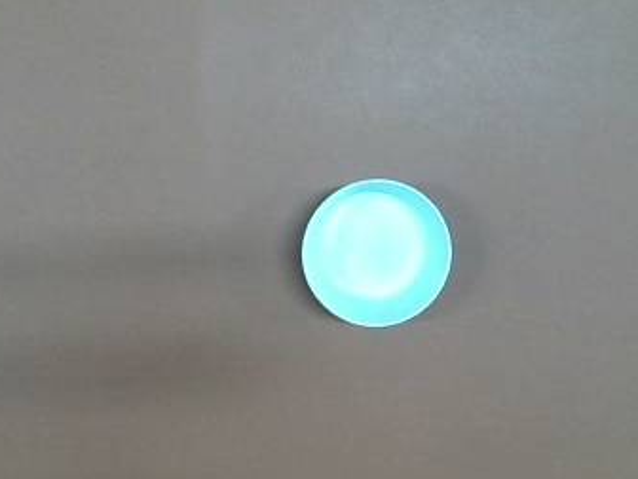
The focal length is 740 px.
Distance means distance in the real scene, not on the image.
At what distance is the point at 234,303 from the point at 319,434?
14.3 centimetres

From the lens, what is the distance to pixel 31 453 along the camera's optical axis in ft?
2.174

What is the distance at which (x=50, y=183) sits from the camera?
629mm

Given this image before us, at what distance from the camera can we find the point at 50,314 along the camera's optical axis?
0.645m

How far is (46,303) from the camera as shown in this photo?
64.3 cm

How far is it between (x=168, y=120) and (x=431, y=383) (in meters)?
0.326

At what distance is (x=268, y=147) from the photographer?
2.062 ft

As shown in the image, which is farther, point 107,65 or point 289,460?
point 289,460

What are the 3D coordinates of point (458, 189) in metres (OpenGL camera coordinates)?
(0.118, 0.043, -0.636)

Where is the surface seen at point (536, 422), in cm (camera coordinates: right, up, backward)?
(19.5, -16.5, -66.6)

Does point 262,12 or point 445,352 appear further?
point 445,352

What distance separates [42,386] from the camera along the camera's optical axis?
0.654 metres

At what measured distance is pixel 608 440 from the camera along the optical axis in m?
0.669

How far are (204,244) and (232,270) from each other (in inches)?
1.34

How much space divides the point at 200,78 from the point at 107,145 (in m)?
0.098

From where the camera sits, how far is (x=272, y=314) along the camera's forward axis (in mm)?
649

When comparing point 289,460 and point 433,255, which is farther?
point 289,460

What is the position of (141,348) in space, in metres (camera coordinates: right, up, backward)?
(-0.160, -0.098, -0.651)

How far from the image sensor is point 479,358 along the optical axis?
0.657 metres

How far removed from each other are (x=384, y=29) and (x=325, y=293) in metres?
0.225

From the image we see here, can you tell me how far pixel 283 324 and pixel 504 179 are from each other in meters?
0.227
